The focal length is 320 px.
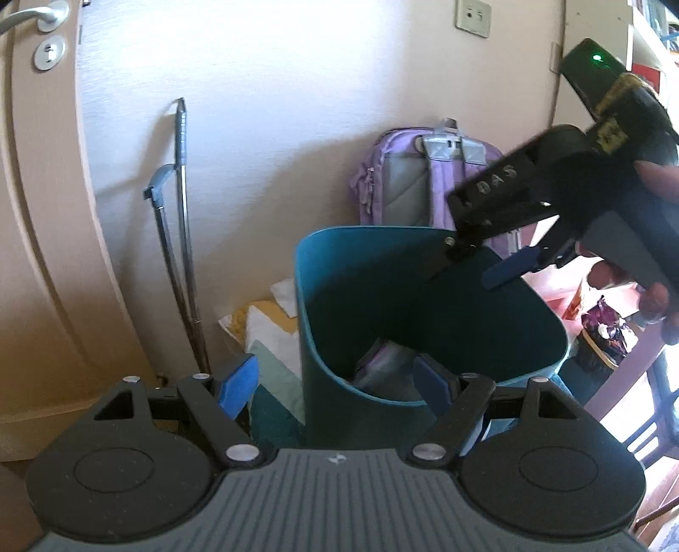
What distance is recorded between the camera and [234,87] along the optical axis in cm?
43.4

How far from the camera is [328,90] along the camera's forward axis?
18.83 inches

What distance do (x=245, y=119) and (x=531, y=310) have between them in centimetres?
50.3

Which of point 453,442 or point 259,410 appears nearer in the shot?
point 453,442

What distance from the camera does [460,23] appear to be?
16.99 inches

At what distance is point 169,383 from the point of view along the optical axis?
77.1 cm

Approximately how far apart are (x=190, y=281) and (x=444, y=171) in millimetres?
495

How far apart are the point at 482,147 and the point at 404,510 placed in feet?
2.060

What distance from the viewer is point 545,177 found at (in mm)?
115

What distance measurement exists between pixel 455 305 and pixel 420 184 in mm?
229

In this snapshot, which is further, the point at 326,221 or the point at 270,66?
the point at 326,221

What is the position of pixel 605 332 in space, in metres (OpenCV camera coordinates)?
(0.863, 0.160, 0.740)

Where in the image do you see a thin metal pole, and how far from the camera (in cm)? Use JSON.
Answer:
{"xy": [183, 238], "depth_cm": 50.5}

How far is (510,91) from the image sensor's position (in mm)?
537

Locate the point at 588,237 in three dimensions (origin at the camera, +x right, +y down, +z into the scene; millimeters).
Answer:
(142, -26, 137)

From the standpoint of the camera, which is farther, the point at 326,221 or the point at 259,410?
the point at 326,221

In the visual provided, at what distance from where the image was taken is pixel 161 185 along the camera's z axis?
1.357 ft

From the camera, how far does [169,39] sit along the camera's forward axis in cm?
34.7
